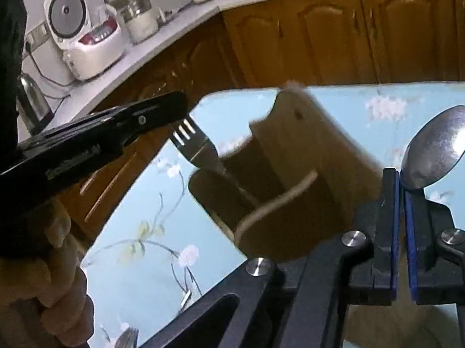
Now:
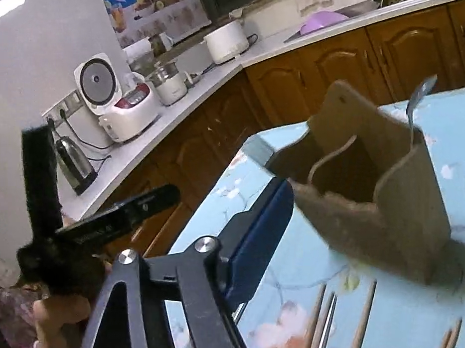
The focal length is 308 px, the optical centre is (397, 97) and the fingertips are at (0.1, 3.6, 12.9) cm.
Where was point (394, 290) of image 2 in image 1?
out of view
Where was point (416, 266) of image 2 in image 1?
[383, 339]
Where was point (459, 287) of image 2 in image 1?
out of view
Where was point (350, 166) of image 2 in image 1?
[304, 202]
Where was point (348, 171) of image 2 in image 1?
[301, 210]
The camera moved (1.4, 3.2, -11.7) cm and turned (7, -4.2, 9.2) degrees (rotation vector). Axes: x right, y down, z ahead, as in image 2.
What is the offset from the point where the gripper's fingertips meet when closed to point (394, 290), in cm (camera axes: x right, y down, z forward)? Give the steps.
In image 1: out of view, so can't triangulate
Estimated depth ≈ 25.8 cm
Right of the camera ≈ -0.3 cm
Down from the camera ≈ 18.9 cm
Offset = (right, down, depth) - fingertips = (-0.3, 18.9, 25.8) - (0.1, 3.6, 12.9) = (-0.4, 15.3, 12.9) cm
Between the fingers? no
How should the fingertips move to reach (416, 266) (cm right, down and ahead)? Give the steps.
In image 1: (383, 339)
Lens distortion: too large to triangulate
Estimated depth ≈ 24.1 cm
Right of the camera ≈ 1.7 cm
Down from the camera ≈ 14.8 cm
Offset = (right, down, depth) - fingertips = (1.7, 14.8, 24.1) - (0.1, 3.6, 12.9) = (1.6, 11.2, 11.2) cm
Between the fingers? no
